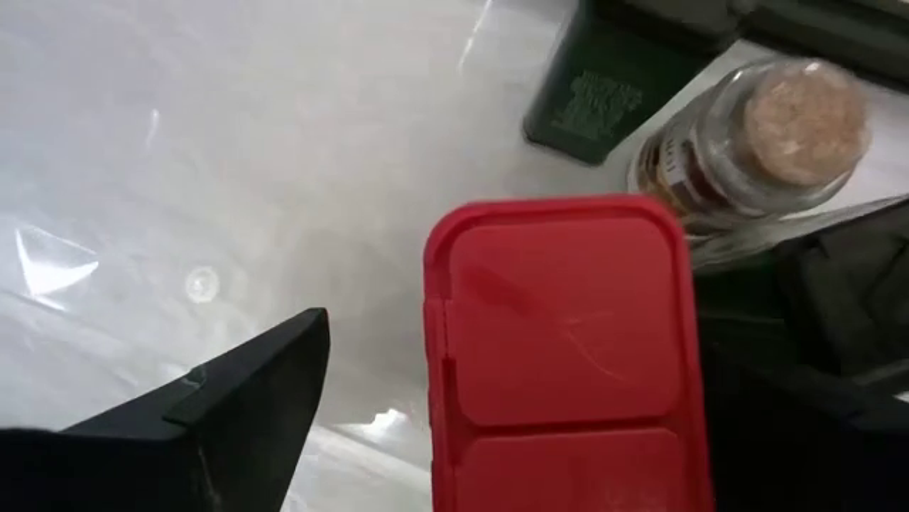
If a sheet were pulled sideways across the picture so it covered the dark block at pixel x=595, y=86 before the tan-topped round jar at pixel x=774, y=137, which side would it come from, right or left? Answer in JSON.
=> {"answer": "left"}
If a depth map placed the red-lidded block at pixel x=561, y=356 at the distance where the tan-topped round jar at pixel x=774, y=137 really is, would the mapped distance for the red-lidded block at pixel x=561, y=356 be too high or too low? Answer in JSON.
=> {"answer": "too high"}
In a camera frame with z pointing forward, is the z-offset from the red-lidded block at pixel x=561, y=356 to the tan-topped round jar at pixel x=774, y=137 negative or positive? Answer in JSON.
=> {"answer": "positive"}
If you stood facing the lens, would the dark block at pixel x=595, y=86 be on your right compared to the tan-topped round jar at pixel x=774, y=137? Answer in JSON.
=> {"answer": "yes"}
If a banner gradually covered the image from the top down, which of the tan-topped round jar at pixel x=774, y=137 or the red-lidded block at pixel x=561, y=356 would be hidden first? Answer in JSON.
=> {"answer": "the tan-topped round jar"}
